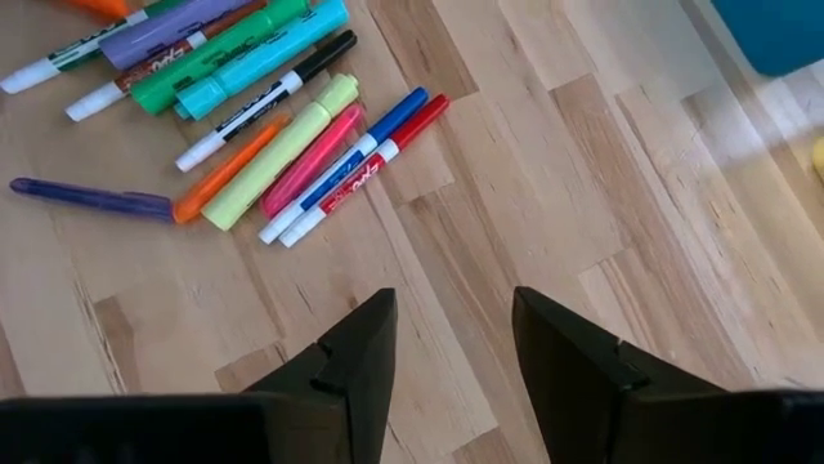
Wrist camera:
If the camera image is displayed rotated a half-turn, which side, left or right, would the purple marker seen at (133, 45) be on relative to the red marker seen at (433, 110)?
=> right
To push the purple marker seen at (133, 45) off the farther of the photo's left and right edges, which side of it do I poke, left or right?
=> left
